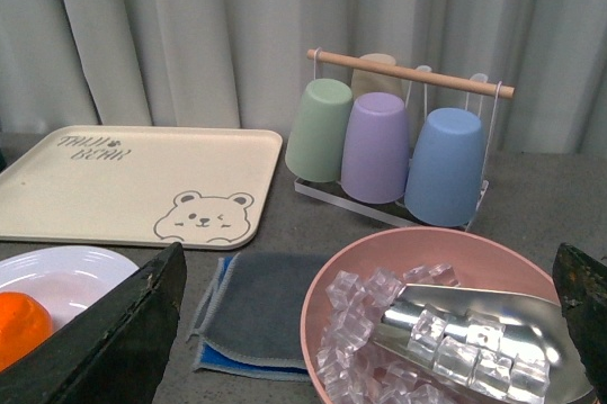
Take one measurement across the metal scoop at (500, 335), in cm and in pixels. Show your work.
True size ≈ 8.1 cm
Edge pixels: (467, 396), (523, 295)
Size in the image = √((523 − 467)² + (396 − 295)²) = 115 px
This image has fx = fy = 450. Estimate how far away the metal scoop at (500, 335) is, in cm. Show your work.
Distance = focal length × true size ÷ size in the image = 450 × 8.1 ÷ 115 = 31.7 cm
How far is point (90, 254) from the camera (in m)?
0.46
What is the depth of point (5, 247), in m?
0.53
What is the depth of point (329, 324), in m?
0.34
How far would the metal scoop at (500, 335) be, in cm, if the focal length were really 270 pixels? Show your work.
Distance = focal length × true size ÷ size in the image = 270 × 8.1 ÷ 115 = 19.0 cm
